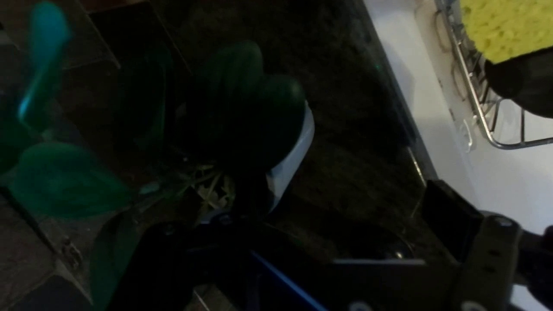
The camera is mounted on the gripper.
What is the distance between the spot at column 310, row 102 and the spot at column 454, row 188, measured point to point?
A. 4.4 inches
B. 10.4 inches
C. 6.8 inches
A. 4.4 inches
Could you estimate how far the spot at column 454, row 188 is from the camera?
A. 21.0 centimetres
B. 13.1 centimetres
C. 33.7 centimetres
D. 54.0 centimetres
A. 21.0 centimetres
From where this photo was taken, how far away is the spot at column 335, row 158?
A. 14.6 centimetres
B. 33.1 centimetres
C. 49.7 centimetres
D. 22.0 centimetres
D. 22.0 centimetres
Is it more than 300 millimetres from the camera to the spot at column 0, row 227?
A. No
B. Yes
A. No
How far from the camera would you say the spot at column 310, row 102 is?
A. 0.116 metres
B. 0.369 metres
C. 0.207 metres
C. 0.207 metres
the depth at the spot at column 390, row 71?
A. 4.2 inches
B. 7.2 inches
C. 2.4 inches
B. 7.2 inches
